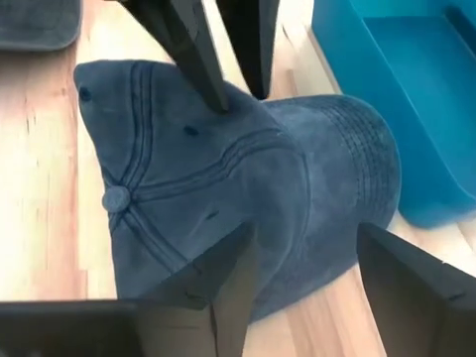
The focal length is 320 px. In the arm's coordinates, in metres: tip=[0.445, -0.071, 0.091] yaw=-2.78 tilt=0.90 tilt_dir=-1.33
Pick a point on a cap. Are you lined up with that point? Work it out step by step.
Cap: at (262, 188)
Going straight down, the gripper lands at: (281, 284)
Gap right in the image ≈ -0.014 m
Gap up in the image ≈ 0.039 m
Image right, in the arm's axes = (cos(yaw), sin(yaw)) = (cos(-2.78), sin(-2.78)) = (-0.935, -0.354)
Image up, in the arm's axes = (-sin(yaw), cos(yaw)) = (0.354, -0.935)
Move = gap right × image right + gap up × image up = -0.014 × (-0.935, -0.354) + 0.039 × (0.354, -0.935) = (0.027, -0.032) m
New position = tip + move = (0.445, -0.071) + (0.027, -0.032) = (0.472, -0.103) m
Length of the move = √(0.027² + (-0.032)²) = 0.042 m
Lined up (within 0.02 m)? 0.042 ≥ 0.02, so no
